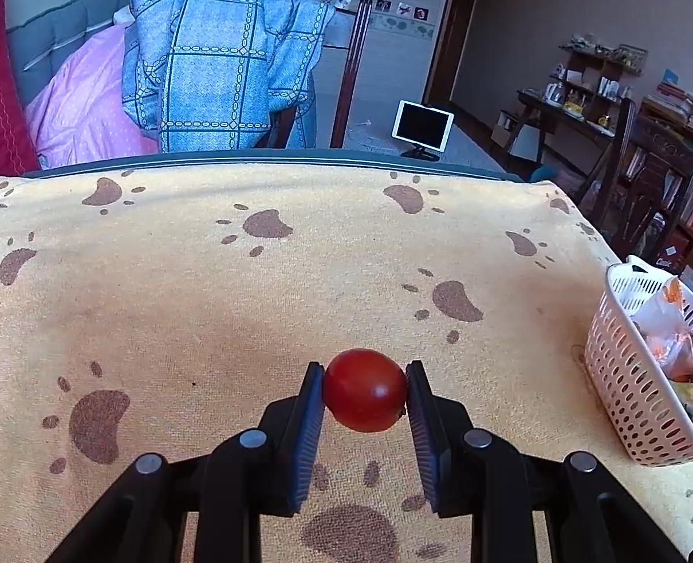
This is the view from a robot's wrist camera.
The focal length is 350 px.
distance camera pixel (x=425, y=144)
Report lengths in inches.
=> 53.2
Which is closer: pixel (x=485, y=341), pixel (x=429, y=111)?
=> pixel (x=485, y=341)
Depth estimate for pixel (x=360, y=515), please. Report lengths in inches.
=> 5.4
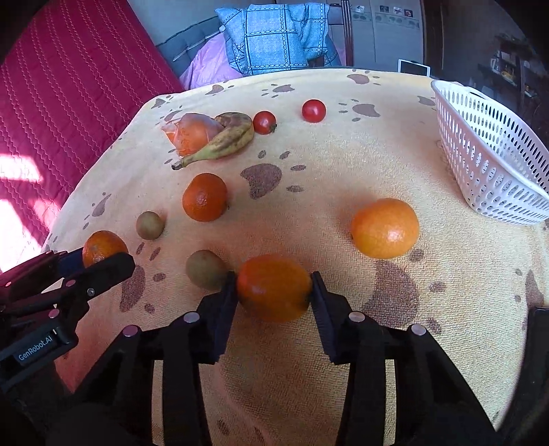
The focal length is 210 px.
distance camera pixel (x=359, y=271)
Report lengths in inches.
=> 4.9
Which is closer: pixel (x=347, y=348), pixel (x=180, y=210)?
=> pixel (x=347, y=348)
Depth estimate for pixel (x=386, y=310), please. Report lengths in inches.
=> 4.2
